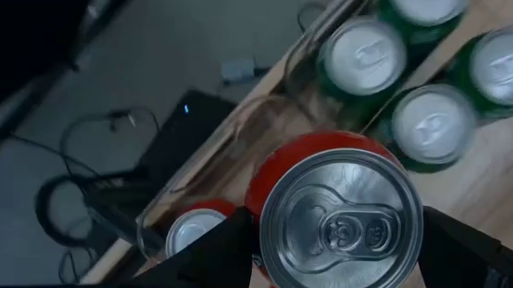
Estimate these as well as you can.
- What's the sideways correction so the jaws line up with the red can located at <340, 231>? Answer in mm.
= right 4
